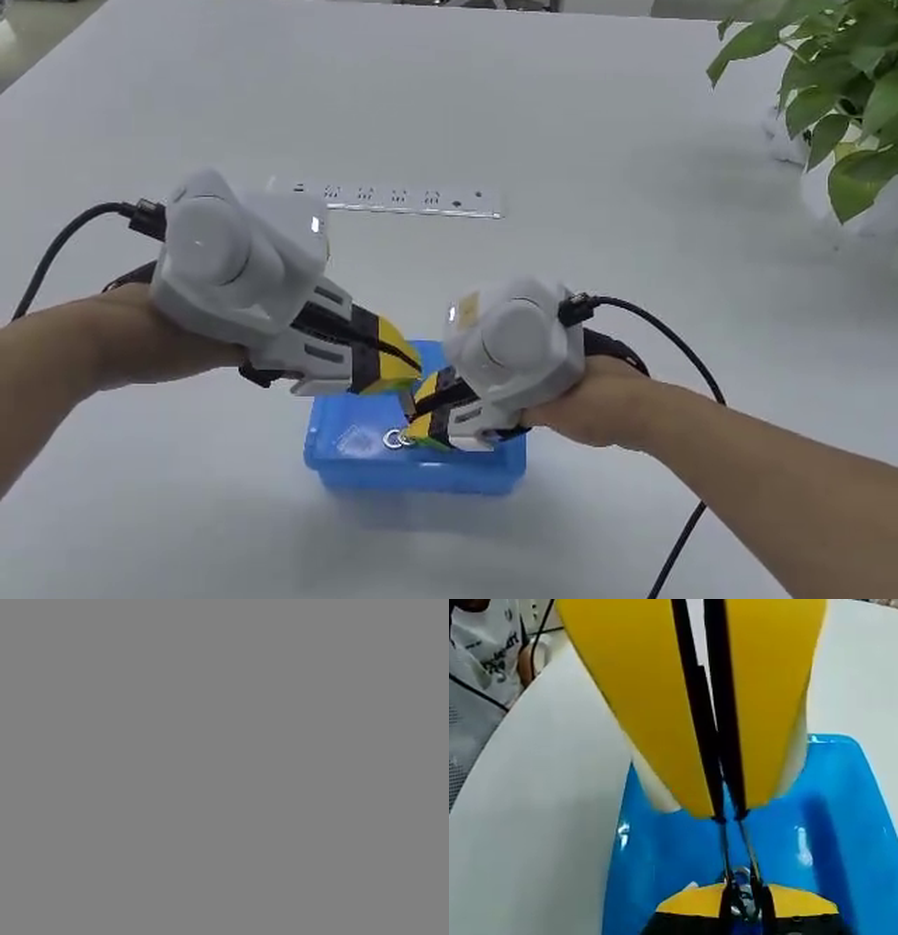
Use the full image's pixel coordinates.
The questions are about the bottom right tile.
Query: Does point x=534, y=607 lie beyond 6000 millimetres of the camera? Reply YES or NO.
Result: NO
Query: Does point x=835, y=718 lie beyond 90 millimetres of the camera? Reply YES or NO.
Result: YES
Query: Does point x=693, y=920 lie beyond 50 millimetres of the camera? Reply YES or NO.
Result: YES
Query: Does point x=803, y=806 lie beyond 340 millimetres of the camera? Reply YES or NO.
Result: NO
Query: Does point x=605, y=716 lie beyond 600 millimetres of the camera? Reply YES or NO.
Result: NO
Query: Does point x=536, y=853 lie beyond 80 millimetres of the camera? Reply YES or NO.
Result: YES
